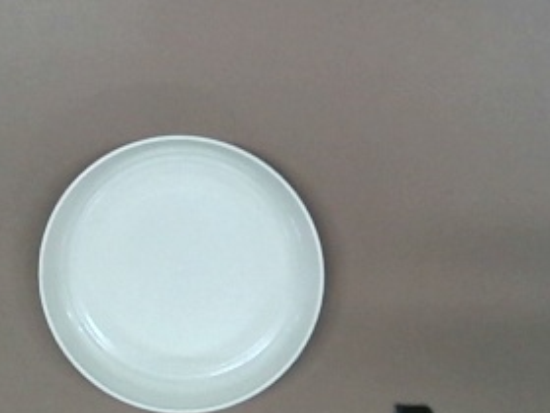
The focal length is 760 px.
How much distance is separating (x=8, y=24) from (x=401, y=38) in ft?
0.906

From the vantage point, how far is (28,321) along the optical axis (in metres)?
0.559

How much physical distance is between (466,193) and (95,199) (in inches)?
10.35

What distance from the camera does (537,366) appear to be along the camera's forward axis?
574mm

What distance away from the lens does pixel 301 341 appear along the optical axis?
543 millimetres

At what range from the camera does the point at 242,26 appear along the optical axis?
52.3 cm

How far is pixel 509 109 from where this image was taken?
539 mm

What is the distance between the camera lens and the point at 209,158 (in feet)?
1.739

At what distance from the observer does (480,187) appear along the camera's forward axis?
0.549 m

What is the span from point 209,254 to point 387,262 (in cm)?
12.8

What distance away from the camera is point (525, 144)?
1.785 ft

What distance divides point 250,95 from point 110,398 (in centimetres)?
24.7

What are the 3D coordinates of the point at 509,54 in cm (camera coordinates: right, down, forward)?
(16.2, -10.6, 53.2)

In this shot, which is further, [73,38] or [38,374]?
[38,374]

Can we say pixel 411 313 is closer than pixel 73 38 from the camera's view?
No

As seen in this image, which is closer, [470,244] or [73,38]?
[73,38]

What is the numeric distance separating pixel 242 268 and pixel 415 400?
0.161 m

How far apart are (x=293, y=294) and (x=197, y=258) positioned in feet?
0.239

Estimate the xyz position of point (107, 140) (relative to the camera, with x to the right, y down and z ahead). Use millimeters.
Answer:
(-120, -47, 535)

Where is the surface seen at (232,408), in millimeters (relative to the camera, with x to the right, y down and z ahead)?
(-32, 148, 575)

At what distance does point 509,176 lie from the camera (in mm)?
548
